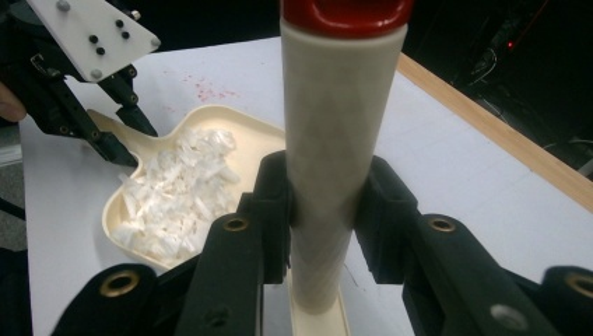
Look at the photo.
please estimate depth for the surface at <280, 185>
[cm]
~8.4 cm
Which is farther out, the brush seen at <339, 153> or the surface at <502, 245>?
the surface at <502, 245>
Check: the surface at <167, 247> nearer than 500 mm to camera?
yes
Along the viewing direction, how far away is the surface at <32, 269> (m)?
~0.214 m
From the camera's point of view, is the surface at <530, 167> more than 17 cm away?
yes
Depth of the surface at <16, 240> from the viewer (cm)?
~90.3 cm
